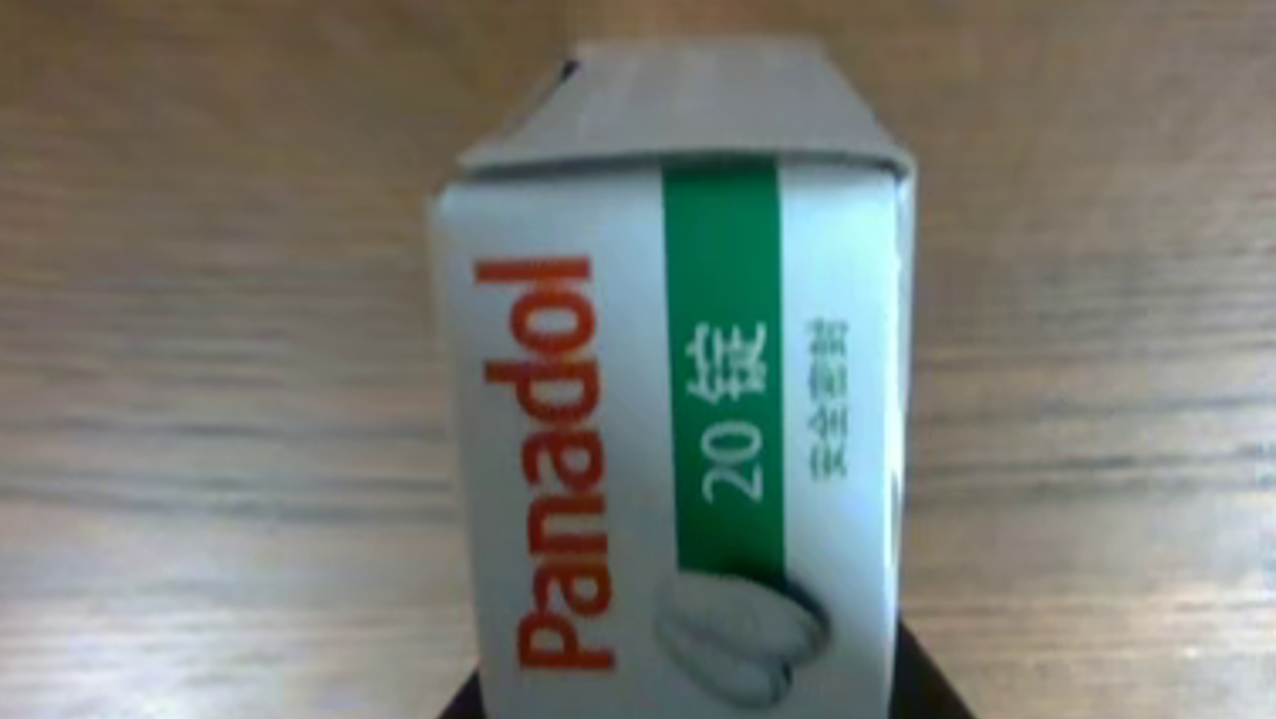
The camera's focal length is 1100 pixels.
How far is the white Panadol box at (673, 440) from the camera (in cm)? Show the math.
Physical span ≈ 2.3 cm
Edge pixels: (457, 440), (902, 440)
Apparent span = 902 - 457 = 445 px
Distance from the camera = focal length · physical span / apparent span = 1100 · 2.3 / 445 = 5.7 cm
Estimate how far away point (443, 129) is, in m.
0.13
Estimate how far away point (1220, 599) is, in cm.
14.8
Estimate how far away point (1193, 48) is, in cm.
12.9
